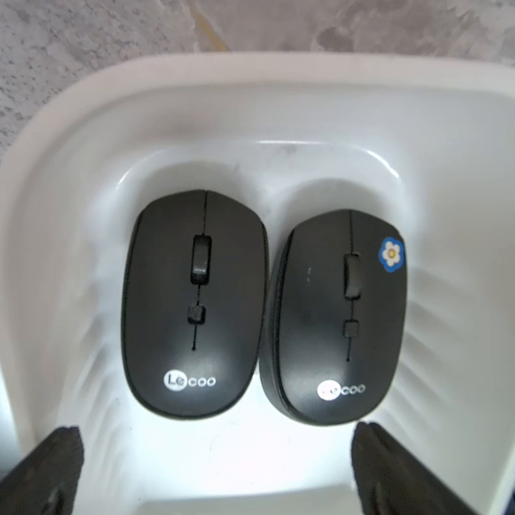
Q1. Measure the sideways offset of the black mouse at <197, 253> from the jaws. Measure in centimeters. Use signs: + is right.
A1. -0.7

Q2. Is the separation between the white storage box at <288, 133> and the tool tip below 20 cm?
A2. Yes.

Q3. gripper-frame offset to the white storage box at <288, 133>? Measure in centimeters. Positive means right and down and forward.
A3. (2.9, -6.8, 7.5)

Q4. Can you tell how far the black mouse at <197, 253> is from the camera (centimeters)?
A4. 12.4

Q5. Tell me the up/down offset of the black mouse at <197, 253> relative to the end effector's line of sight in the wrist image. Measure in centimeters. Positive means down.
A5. -3.1

